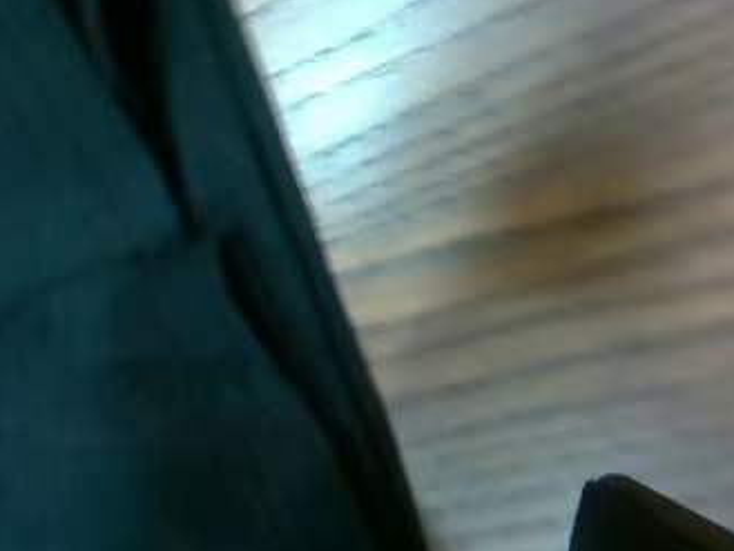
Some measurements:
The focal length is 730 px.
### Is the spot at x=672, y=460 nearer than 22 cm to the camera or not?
Yes

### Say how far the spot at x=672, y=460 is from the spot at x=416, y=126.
roughly 8.0 cm

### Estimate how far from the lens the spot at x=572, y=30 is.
About 13.4 cm from the camera.

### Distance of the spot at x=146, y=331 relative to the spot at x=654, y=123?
Close to 10.6 cm.

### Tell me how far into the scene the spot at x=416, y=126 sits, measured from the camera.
Depth: 14.0 cm.

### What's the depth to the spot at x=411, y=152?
That's 14.1 cm.

